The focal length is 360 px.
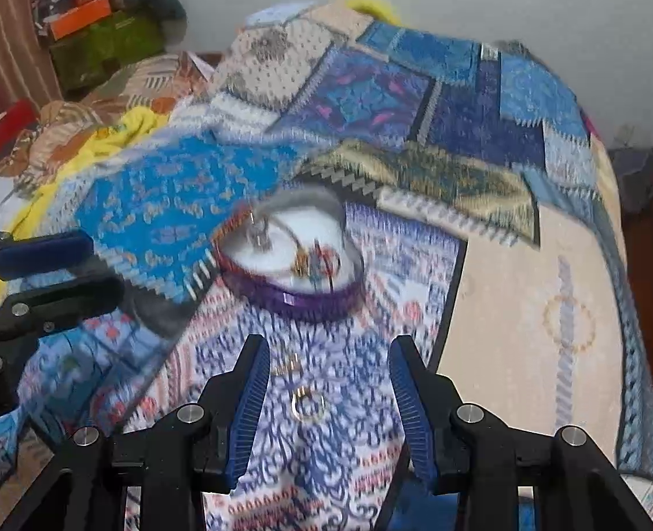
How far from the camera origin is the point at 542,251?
0.290 m

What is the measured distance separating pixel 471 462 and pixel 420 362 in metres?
0.041

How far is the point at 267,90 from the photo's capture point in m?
0.535

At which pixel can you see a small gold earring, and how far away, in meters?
[286, 367], 0.215 meters

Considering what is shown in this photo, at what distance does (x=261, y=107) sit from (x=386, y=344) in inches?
17.42

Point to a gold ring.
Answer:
(308, 405)

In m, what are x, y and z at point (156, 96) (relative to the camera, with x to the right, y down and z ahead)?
(-0.495, -0.486, 0.872)

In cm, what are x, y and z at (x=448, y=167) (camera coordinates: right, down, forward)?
(13.6, -10.8, 37.2)

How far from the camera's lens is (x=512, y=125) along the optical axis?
1.717 feet

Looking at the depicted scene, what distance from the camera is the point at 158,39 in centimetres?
139.2

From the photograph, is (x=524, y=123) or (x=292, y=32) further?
(x=292, y=32)

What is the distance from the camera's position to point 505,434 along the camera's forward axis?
0.224 ft

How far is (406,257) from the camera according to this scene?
273 millimetres

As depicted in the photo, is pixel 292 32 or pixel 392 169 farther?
pixel 292 32

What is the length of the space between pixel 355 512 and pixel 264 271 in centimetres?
15.6

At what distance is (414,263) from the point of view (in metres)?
0.269

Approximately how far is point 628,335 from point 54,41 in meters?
1.995

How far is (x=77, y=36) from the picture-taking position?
1.017 m
